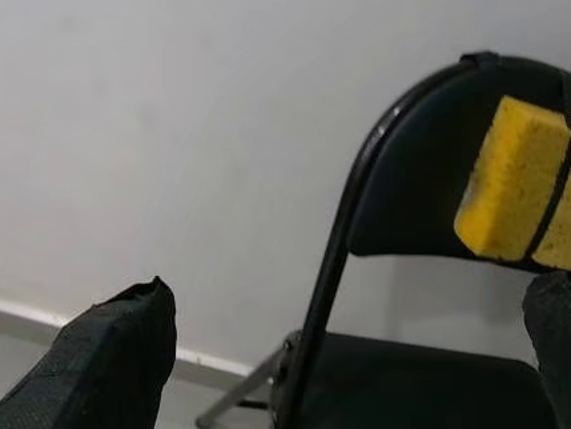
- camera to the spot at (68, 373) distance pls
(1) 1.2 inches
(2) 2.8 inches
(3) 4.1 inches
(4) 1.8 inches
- (2) 2.8 inches
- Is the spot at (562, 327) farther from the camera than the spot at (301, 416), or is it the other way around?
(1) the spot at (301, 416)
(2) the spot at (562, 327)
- (1) the spot at (301, 416)
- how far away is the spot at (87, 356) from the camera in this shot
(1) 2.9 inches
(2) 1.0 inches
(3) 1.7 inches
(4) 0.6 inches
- (1) 2.9 inches
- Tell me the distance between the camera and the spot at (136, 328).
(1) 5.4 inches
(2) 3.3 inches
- (2) 3.3 inches
